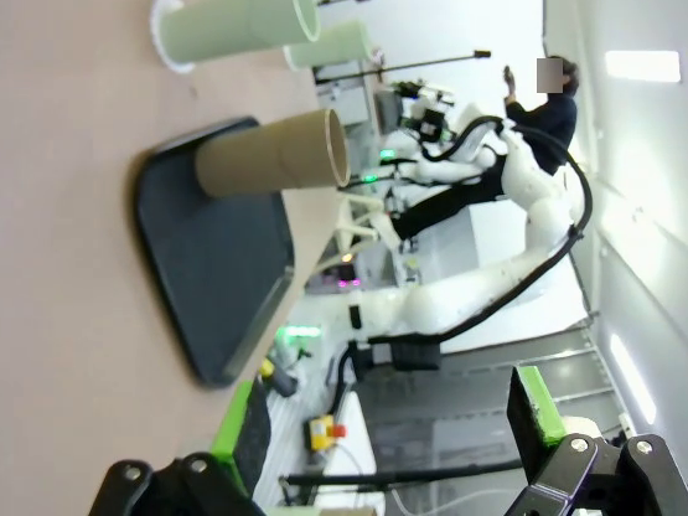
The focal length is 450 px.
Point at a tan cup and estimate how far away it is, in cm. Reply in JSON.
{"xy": [270, 153], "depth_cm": 45.5}
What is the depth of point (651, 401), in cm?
264.8
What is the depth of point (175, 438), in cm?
37.1
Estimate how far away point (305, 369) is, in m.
1.043
